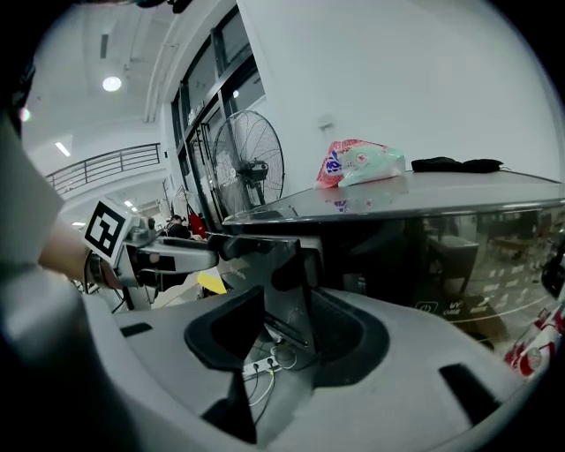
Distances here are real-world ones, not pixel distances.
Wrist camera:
Input: Based on this photo, what's the distance between the spot at [209, 172] and the spot at [275, 129]?
Output: 1880 mm.
Input: Of the spot at [376, 244] and the spot at [209, 172], which one is farther from the camera?
Output: The spot at [209, 172].
Input: For this image, is the spot at [275, 129] less than 400 mm away from the camera?
Output: No.
Input: camera to the spot at [191, 170] longer than camera to the spot at [198, 307]?
Output: Yes.
Input: Camera-to-spot at [188, 267] range?
Output: 141 mm.
Input: Please report the distance between the lens and the spot at [362, 121].
Output: 585 mm.
